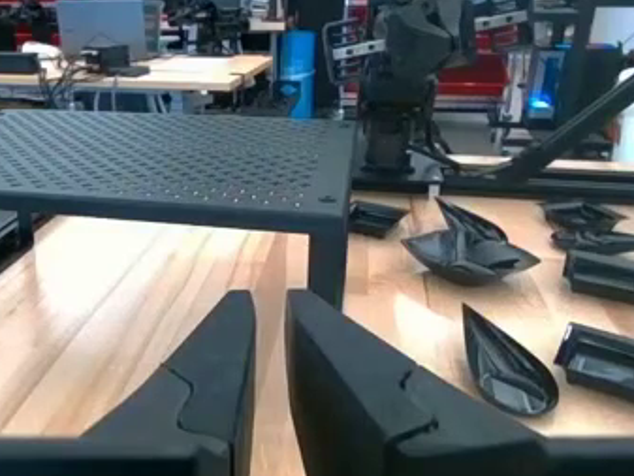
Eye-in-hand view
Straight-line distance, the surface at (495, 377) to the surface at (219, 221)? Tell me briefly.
Around 213 mm, point to point.
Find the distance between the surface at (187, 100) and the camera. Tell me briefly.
That's 2369 mm.
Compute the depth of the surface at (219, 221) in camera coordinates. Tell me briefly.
309 mm, roughly.
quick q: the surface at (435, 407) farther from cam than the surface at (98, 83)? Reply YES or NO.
NO.
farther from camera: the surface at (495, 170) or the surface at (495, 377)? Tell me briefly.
The more distant is the surface at (495, 170).
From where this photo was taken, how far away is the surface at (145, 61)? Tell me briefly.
The depth is 2308 mm.
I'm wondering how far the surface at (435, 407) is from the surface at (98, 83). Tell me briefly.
Straight line: 2136 mm.
